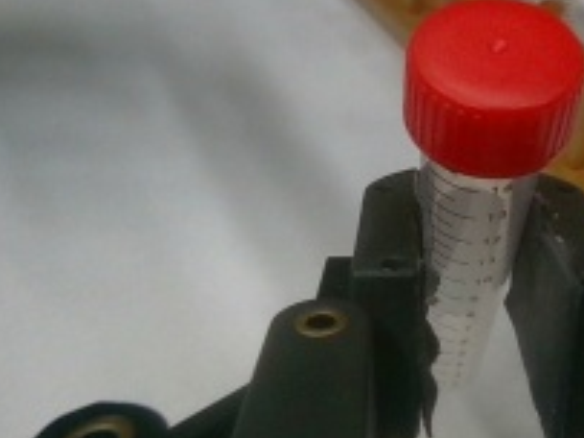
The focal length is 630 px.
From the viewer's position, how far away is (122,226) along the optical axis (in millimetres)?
270

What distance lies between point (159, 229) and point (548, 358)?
206 millimetres

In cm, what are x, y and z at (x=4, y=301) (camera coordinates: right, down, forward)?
(-10.5, 3.0, 25.8)

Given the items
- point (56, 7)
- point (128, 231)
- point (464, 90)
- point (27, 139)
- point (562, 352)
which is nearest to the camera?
point (464, 90)

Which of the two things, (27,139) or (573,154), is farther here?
(27,139)

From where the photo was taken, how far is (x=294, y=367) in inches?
2.54

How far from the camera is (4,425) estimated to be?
22.8 cm

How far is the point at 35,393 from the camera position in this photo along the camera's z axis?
23.3 centimetres

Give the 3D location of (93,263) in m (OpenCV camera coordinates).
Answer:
(-0.075, 0.017, 0.262)

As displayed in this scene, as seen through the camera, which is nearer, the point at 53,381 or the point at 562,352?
the point at 562,352

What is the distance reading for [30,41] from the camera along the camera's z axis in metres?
0.350

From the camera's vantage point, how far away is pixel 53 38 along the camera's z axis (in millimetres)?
350

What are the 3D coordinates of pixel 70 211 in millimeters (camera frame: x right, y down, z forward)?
(-89, -3, 279)

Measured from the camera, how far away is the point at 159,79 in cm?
32.0

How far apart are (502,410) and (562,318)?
143mm

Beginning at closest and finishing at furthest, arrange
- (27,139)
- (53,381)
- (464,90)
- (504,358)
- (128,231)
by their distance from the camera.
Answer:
(464,90)
(504,358)
(53,381)
(128,231)
(27,139)

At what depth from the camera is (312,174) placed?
0.272 metres

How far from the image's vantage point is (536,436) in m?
0.194

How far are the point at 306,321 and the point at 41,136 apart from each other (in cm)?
26.6

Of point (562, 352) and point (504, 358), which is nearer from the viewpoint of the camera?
point (562, 352)

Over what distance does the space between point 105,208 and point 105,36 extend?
0.382 ft

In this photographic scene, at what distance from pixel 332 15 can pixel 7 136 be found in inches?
6.59

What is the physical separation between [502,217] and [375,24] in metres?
0.268
